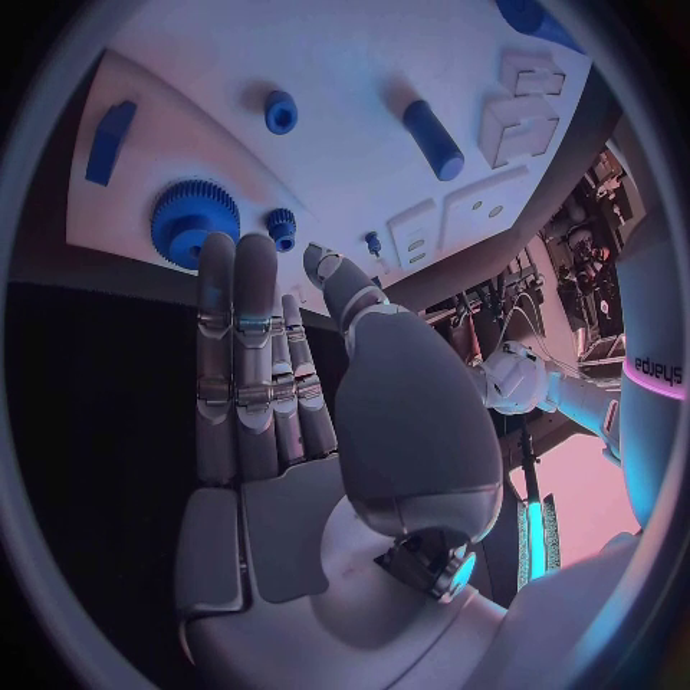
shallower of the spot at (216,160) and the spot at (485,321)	the spot at (216,160)
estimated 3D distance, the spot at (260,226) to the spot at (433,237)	8.3 inches
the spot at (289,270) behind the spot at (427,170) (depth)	3.0 inches
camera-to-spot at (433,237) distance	8.9 inches
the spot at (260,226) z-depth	5.4 inches
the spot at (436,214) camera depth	7.2 inches
